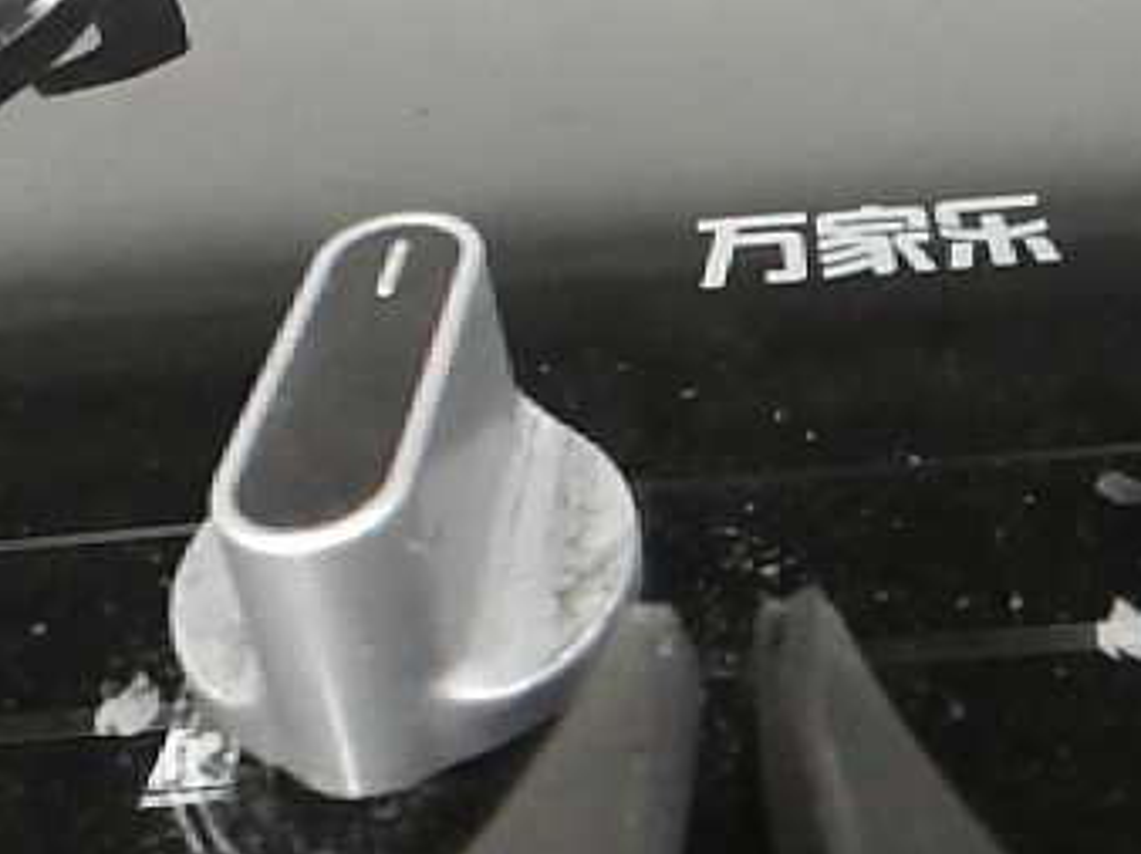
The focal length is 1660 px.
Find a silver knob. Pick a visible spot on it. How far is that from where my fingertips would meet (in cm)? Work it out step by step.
Where the fingertips would meet: pixel (722, 726), depth ≈ 11.6 cm
Silver knob: pixel (396, 487), depth ≈ 13.7 cm
Forward = object depth - fingertip depth = 13.7 - 11.6 = 2.1 cm
Right of the fingertips ≈ -2.7 cm
Down from the fingertips ≈ -1.4 cm
Distance = √(forward² + right² + down²) = √(2.1² + (-2.7)² + (-1.4)²) = 3.7 cm
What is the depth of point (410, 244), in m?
0.164
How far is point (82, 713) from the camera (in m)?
0.171
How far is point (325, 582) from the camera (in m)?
0.135
